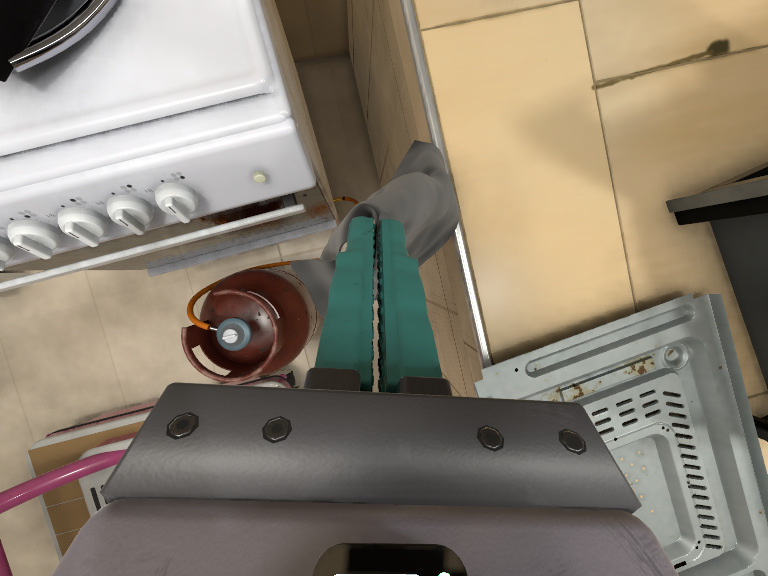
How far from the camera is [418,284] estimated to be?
11.5 centimetres

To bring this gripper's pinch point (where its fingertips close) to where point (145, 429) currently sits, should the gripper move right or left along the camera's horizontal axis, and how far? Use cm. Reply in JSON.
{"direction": "left", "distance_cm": 3.4}

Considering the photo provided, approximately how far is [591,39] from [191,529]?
0.453 meters

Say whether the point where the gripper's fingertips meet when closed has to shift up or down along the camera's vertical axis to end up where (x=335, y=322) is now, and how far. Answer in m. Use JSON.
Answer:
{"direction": "down", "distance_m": 0.037}

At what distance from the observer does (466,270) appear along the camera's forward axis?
32.6cm

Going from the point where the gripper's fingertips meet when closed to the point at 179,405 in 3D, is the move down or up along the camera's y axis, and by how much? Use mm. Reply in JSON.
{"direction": "down", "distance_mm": 48}

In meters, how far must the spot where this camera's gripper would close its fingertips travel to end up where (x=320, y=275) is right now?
0.042

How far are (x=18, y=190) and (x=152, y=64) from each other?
0.186 m

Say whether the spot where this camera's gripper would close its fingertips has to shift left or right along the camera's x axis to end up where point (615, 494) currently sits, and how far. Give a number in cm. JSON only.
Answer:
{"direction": "right", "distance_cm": 4.1}

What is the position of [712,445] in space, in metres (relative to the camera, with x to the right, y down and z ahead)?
(0.348, 0.167, 0.351)

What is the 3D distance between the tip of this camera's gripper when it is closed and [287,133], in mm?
251

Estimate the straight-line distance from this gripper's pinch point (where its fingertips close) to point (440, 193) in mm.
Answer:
100

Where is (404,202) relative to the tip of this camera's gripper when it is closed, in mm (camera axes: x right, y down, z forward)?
(15, -20, 17)

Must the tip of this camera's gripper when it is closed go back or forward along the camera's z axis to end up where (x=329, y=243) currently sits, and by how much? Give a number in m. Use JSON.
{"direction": "forward", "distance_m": 0.049}

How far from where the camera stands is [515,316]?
0.333m

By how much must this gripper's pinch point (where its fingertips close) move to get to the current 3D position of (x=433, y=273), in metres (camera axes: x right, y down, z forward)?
(0.106, -0.003, 0.516)

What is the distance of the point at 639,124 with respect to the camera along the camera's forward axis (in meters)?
0.331

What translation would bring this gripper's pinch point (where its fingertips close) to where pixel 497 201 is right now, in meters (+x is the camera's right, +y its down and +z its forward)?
(0.116, -0.058, 0.159)

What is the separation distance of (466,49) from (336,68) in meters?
1.045

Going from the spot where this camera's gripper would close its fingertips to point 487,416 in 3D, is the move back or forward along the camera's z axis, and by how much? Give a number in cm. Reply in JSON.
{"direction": "back", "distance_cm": 10.4}
